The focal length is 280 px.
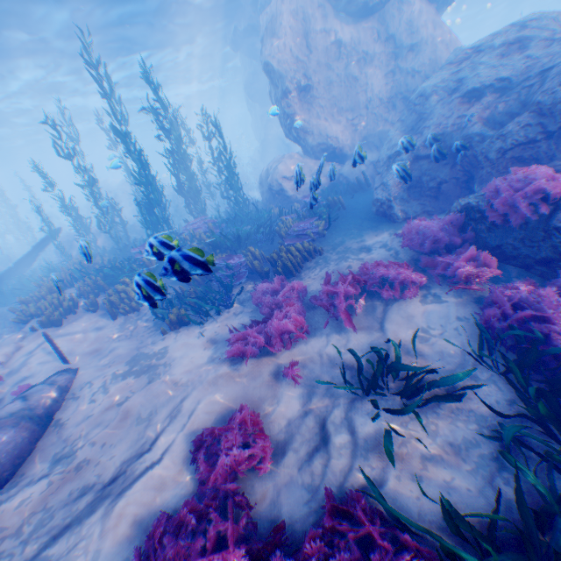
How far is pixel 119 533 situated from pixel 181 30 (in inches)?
1060

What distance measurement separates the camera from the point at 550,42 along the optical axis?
7742mm

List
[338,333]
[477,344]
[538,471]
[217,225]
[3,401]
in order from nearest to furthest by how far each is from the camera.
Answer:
[538,471], [477,344], [338,333], [3,401], [217,225]

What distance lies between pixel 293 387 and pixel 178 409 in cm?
216

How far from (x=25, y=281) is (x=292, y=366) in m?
15.6

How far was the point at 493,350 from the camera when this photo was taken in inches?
162

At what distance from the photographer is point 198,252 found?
3520mm

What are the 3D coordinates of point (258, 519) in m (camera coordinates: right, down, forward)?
(-0.26, 2.77, 3.25)

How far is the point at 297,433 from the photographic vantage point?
4.15 metres

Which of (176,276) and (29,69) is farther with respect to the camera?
(29,69)

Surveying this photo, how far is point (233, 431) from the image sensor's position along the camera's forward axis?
4.07 metres

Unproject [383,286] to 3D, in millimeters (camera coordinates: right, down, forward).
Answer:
(2298, 127, 6258)

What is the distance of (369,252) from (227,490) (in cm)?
614

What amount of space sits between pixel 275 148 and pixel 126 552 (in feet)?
107

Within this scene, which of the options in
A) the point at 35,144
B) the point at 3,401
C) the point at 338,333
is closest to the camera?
the point at 338,333

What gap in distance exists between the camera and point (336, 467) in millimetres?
3570

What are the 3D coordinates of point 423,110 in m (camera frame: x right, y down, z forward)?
(5.12, -6.06, 10.02)

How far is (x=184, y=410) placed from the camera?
200 inches

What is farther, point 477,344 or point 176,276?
point 477,344

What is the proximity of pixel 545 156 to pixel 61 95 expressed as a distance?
3566 centimetres

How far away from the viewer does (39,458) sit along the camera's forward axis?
487 cm

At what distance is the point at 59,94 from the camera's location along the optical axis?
2534cm

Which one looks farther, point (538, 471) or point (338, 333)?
point (338, 333)
